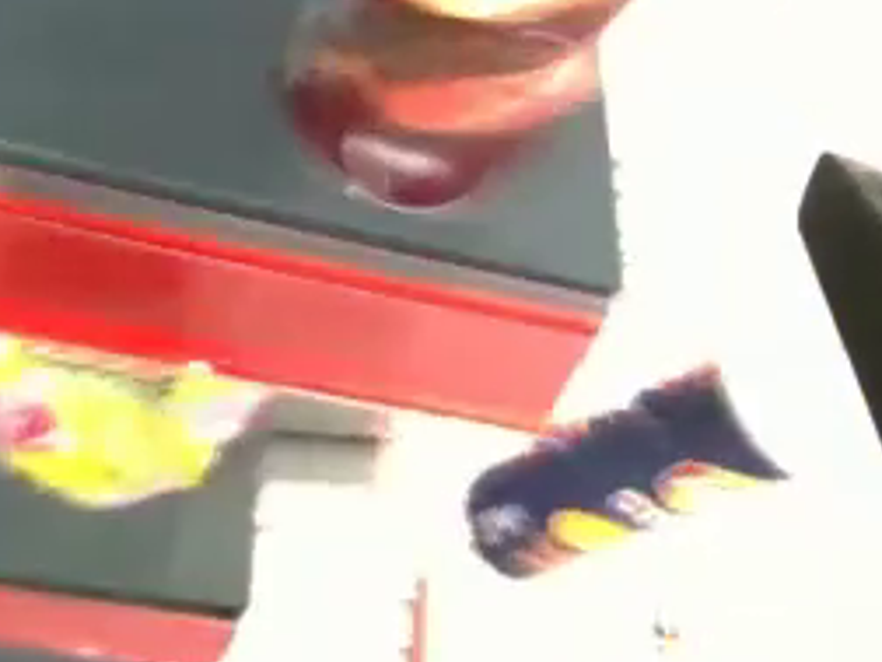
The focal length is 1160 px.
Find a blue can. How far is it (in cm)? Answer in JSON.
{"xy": [617, 471], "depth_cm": 49.6}
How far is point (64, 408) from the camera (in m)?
0.581
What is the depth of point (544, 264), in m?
0.284
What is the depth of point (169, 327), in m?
0.281
